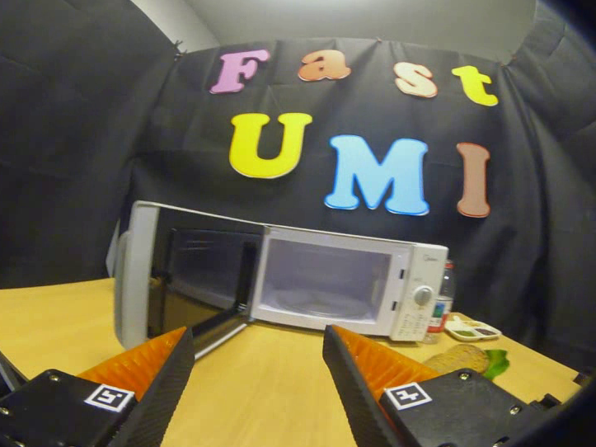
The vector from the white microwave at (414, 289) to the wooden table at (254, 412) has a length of 38.0 centimeters.
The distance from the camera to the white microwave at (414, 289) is 47.8 centimeters.
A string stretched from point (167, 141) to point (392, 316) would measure 109.5 centimeters.
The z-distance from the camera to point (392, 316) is 49.4 centimeters.
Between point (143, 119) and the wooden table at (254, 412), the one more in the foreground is the wooden table at (254, 412).
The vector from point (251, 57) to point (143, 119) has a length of 62.0 centimeters.
